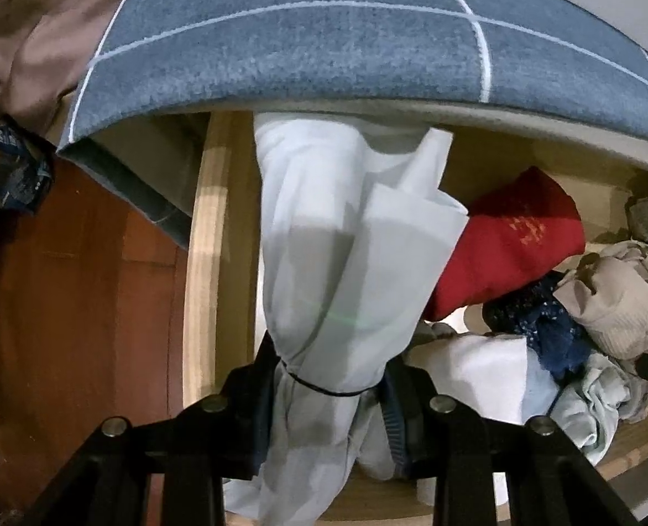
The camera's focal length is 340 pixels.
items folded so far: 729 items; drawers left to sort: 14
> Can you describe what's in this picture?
A black gripper is at a white cloth over an open wooden drawer of small folded and rolled fabric items, with blue white-lined fabric above and a reddish-brown floor to the left.
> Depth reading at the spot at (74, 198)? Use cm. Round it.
56
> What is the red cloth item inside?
An open wooden drawer
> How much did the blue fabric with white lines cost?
The photo doesn't show what that fabric cost, so I can't tell.
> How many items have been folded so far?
So far, 729 items have been folded.
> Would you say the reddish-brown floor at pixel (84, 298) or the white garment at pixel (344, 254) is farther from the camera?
reddish-brown floor
